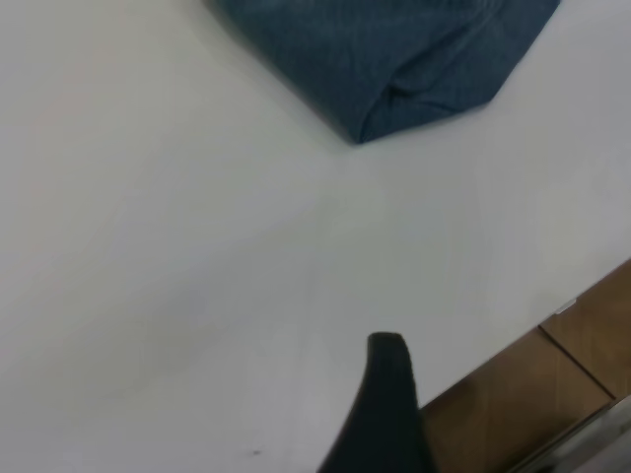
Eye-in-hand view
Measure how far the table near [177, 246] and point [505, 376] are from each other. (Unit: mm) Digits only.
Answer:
1003
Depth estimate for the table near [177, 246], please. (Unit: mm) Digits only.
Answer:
443
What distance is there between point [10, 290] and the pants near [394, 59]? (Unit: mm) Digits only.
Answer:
325
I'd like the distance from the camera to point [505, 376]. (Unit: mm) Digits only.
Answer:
1273
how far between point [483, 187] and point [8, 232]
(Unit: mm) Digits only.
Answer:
355
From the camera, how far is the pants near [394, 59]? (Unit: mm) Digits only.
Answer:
464
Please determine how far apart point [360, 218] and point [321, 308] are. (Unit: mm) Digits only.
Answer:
77
